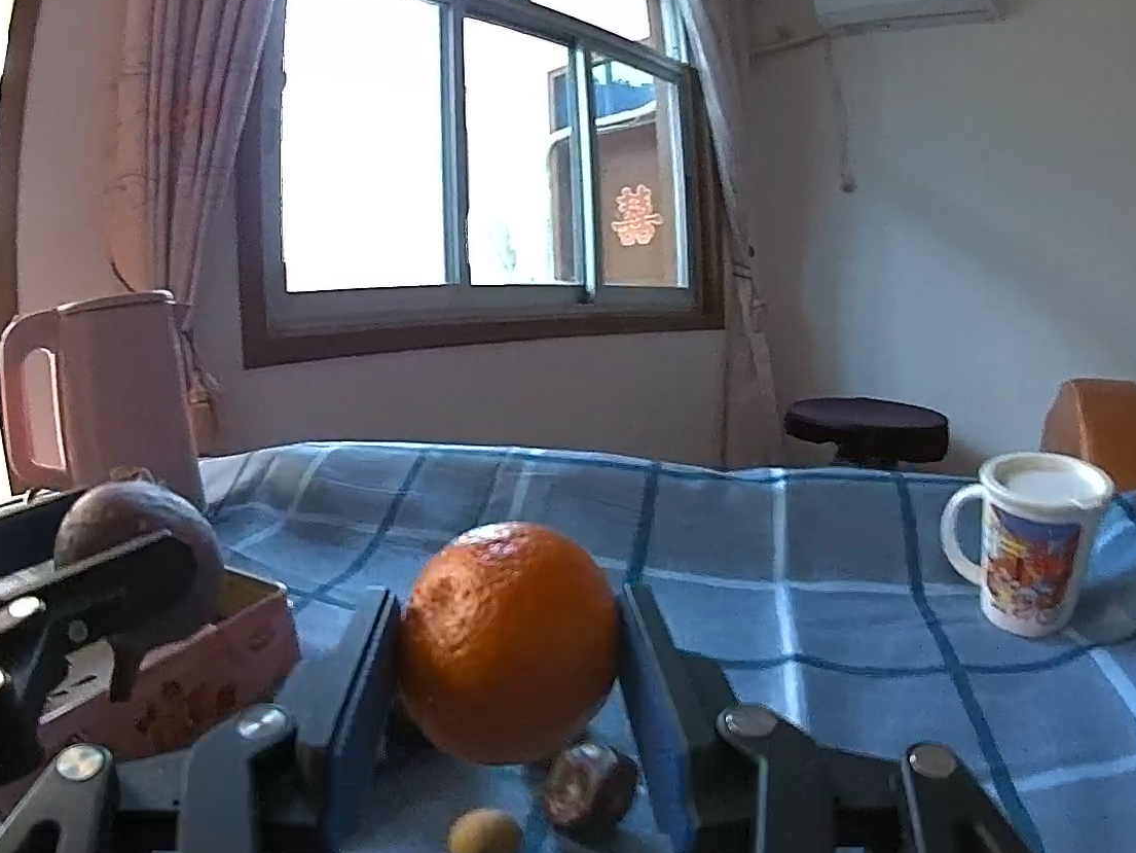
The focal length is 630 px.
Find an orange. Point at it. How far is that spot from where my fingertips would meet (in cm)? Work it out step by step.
Where the fingertips would meet: pixel (506, 615), depth ≈ 12.9 cm
Orange: pixel (511, 617), depth ≈ 10.0 cm
Ahead = object depth - fingertip depth = 10.0 - 12.9 = -2.9 cm
Right of the fingertips ≈ 0.1 cm
Down from the fingertips ≈ -0.8 cm
Straight-line distance = √(ahead² + right² + down²) = √((-2.9)² + 0.1² + (-0.8)²) = 3.0 cm
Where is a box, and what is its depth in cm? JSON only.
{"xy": [203, 678], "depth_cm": 26.2}
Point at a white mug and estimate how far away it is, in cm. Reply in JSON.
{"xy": [1020, 575], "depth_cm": 27.7}
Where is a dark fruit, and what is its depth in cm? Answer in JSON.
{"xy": [591, 780], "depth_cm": 20.0}
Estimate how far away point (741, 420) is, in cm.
245.4
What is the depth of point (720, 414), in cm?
250.4
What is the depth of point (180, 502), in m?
0.157
